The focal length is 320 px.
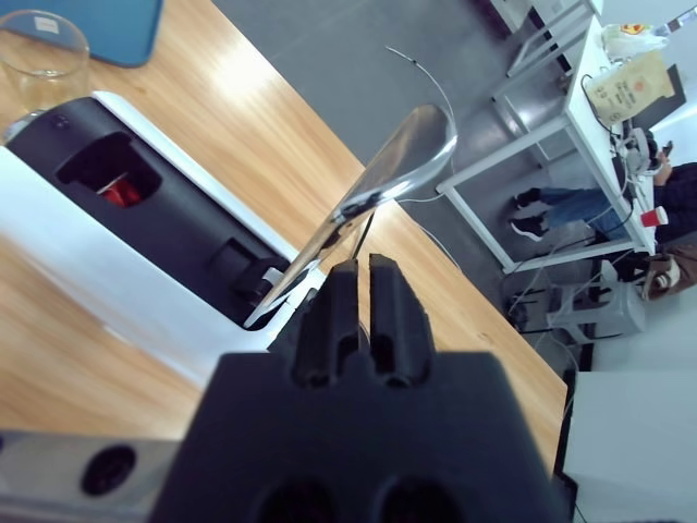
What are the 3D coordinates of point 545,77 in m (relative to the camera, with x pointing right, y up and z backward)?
(1.815, 1.924, -3.098)

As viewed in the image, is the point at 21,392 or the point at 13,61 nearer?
the point at 21,392

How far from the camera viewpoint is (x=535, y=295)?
208.6 cm

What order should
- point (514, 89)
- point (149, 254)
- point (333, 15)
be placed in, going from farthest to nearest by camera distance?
point (514, 89)
point (333, 15)
point (149, 254)

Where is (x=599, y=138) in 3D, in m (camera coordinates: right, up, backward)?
(1.025, 0.584, -1.355)

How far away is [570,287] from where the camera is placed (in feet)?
7.33

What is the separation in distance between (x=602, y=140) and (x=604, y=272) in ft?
4.11

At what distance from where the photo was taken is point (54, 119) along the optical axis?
0.515ft

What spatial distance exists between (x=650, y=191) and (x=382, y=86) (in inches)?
59.96

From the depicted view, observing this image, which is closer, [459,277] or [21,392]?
[21,392]

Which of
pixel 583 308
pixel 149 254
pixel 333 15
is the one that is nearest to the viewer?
pixel 149 254

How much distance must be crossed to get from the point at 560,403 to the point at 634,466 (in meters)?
1.47

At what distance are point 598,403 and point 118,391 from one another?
244.0 cm

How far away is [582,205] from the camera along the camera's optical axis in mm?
1931

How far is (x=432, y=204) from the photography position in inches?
70.35

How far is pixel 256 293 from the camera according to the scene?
0.586ft

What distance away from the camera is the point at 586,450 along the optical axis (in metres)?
1.83

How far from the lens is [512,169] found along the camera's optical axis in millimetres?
2371

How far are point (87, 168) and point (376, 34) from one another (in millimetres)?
2104

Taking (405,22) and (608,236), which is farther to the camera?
(405,22)

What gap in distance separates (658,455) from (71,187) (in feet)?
7.79

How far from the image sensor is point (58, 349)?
292mm

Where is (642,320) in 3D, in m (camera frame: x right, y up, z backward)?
(1.796, -0.278, -2.014)
